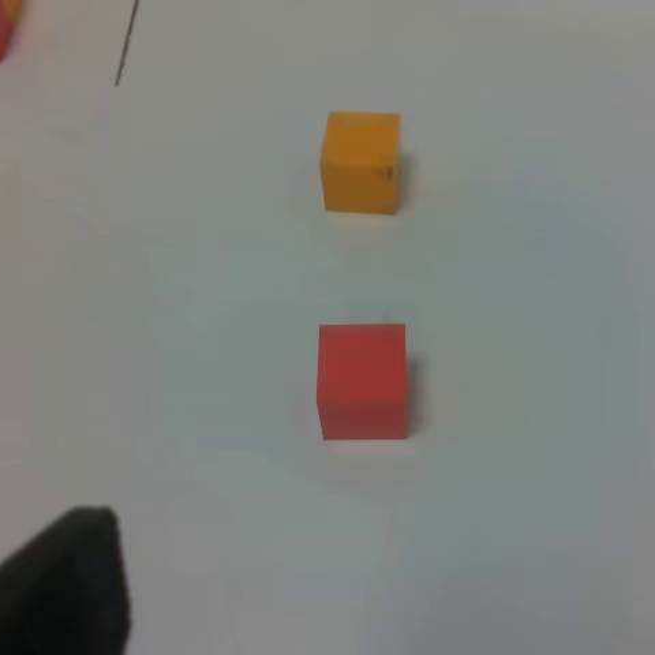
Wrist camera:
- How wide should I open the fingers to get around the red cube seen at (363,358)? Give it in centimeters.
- roughly 3.9 cm
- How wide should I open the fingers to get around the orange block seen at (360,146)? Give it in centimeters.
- roughly 4.2 cm
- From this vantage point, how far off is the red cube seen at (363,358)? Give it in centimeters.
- roughly 37.5 cm
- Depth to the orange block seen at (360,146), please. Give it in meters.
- roughly 0.453 m
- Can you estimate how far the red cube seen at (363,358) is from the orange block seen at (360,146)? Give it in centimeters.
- roughly 13.7 cm
